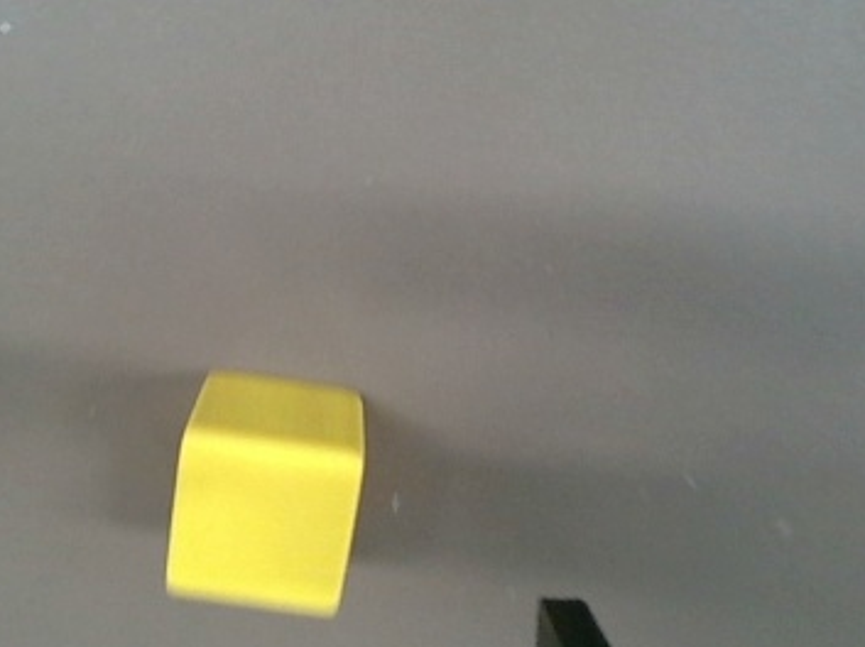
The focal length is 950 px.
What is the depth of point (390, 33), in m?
0.274
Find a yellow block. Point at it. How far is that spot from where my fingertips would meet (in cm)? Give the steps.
Where the fingertips would meet: at (267, 621), depth ≈ 16.4 cm
Yellow block: at (270, 461), depth ≈ 25.7 cm
Ahead = object depth - fingertip depth = 25.7 - 16.4 = 9.3 cm
Right of the fingertips ≈ -0.5 cm
Down from the fingertips ≈ -0.9 cm
Distance = √(ahead² + right² + down²) = √(9.3² + (-0.5)² + (-0.9)²) = 9.4 cm
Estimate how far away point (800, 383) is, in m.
0.299
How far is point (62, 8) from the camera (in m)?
0.273
